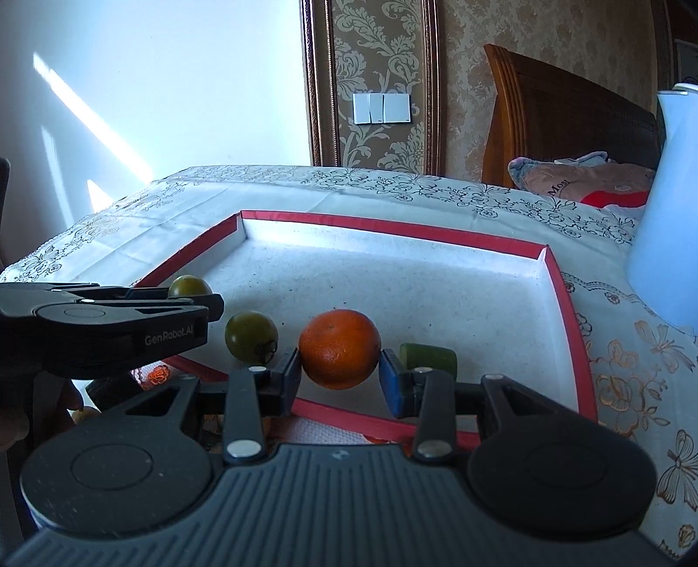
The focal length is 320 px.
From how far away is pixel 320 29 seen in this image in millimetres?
674

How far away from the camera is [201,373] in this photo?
0.512ft

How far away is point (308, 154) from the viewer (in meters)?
0.87

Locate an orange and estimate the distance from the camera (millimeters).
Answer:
(339, 348), 132 millimeters

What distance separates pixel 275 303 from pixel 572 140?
4.575 ft

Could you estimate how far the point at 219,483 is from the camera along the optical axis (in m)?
0.04

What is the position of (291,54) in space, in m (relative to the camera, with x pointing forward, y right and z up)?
(0.725, -0.128, 0.599)

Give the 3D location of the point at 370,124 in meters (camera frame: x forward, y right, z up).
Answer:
(0.862, 0.091, 0.435)

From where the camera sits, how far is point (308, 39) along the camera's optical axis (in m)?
0.68

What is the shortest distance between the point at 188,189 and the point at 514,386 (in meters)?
0.63

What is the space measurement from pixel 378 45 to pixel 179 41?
1.831 ft

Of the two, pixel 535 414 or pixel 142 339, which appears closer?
pixel 535 414

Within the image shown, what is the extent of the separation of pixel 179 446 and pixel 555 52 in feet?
5.37

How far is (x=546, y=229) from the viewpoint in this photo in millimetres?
350

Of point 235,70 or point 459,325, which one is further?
point 235,70

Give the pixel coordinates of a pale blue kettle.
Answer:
(668, 218)

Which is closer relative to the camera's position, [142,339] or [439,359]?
[142,339]

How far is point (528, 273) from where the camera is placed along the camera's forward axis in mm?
258

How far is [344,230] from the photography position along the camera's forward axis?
311 mm
